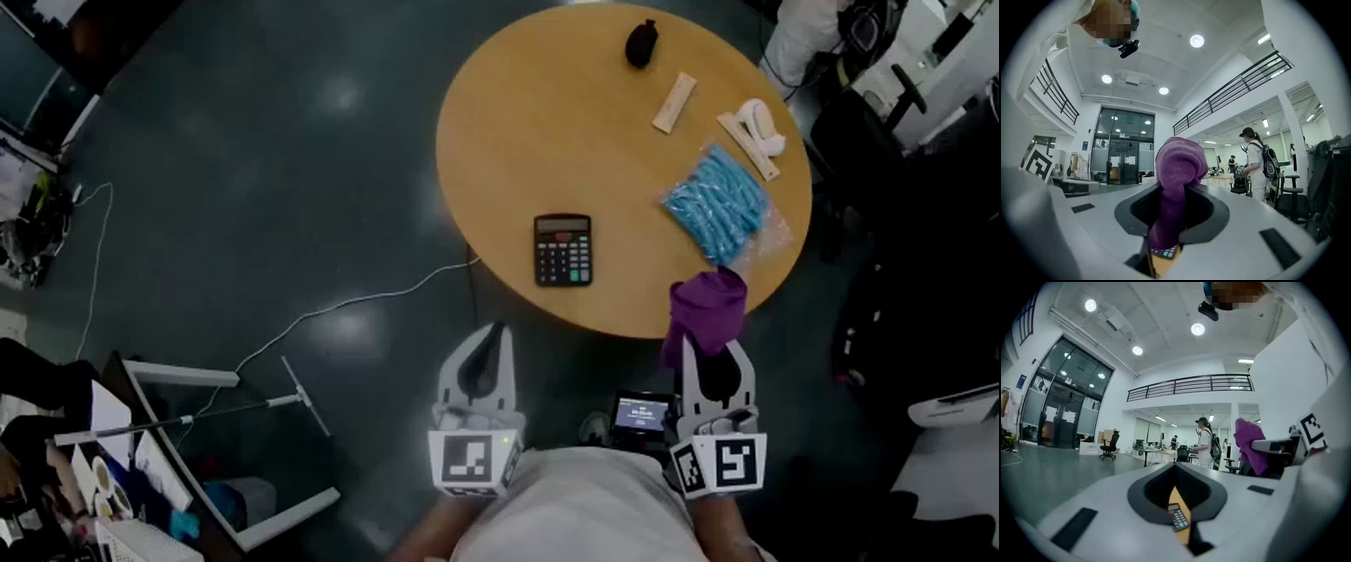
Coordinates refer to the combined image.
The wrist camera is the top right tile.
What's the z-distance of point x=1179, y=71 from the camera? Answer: 355.6cm
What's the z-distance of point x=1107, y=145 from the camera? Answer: 378.7cm
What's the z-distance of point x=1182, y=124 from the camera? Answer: 482.9cm
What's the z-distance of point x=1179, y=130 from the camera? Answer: 497.5cm
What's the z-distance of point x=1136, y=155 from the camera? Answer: 438.4cm
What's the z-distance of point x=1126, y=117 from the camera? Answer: 463.1cm
